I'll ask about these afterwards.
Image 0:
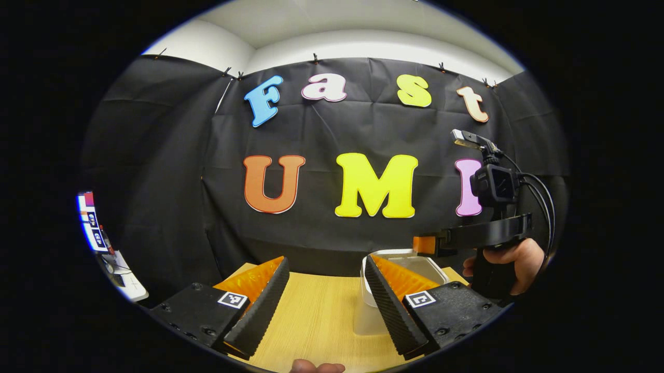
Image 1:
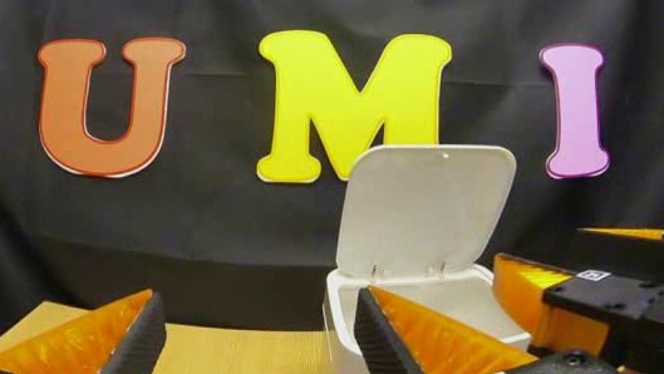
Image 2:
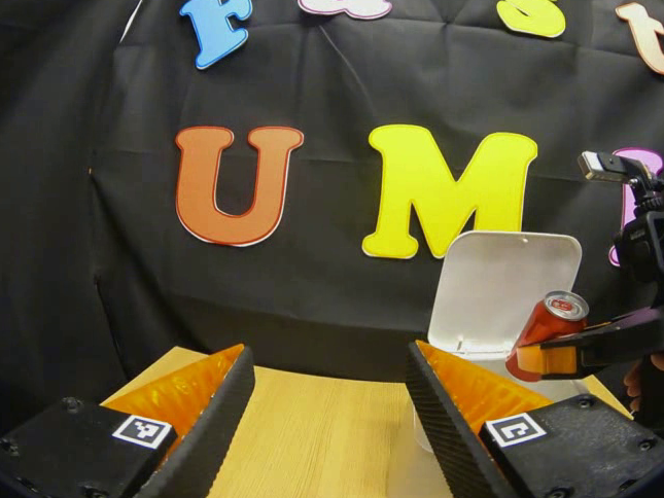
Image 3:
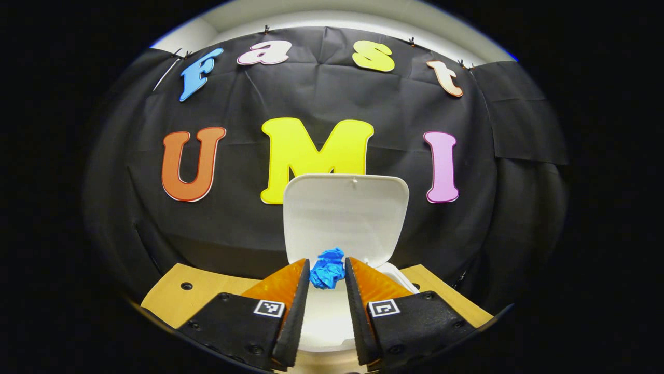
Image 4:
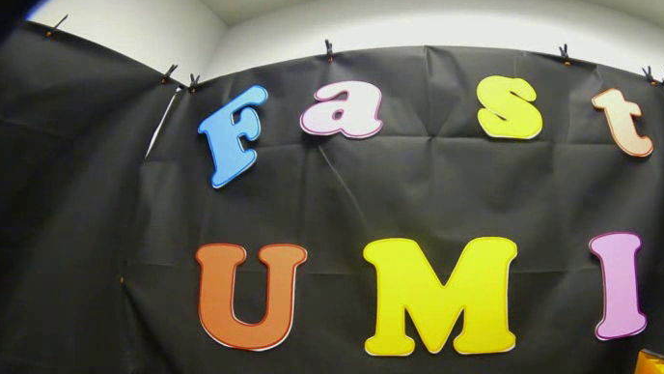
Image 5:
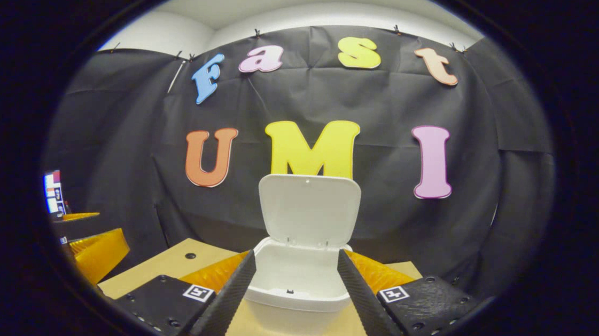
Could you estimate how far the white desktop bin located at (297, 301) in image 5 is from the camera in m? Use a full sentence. Looking through the camera, the white desktop bin located at (297, 301) in image 5 is about 0.176 m away.
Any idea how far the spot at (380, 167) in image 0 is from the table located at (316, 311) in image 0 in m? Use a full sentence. The 3D distance between the spot at (380, 167) in image 0 and the table located at (316, 311) in image 0 comes to 0.668 m.
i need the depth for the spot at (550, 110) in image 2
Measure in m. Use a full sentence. The camera sees the spot at (550, 110) in image 2 at a depth of 0.510 m.
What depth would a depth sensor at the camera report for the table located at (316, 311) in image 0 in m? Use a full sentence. Measured from the camera, the table located at (316, 311) in image 0 is 0.428 m away.
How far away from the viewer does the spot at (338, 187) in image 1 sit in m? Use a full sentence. As far as I can tell, the spot at (338, 187) in image 1 is 0.674 m from the camera.
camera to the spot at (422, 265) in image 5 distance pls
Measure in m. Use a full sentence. As far as I can tell, the spot at (422, 265) in image 5 is 0.480 m from the camera.
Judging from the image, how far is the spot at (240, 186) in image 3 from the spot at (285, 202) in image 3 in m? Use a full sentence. The spot at (240, 186) in image 3 and the spot at (285, 202) in image 3 sit about 0.306 m from each other.
